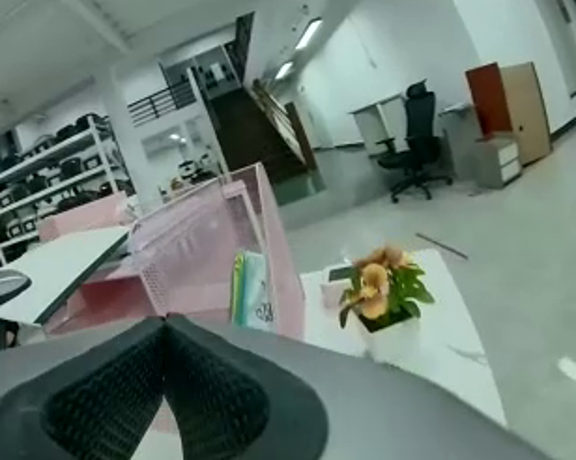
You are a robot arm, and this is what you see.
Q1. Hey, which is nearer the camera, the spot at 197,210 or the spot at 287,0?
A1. spot at 197,210

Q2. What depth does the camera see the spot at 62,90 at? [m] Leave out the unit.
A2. 2.46

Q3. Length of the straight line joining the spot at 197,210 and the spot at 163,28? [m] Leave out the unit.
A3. 3.38

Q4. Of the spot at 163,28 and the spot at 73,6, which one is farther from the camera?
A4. spot at 163,28

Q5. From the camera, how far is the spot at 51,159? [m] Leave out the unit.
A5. 2.45

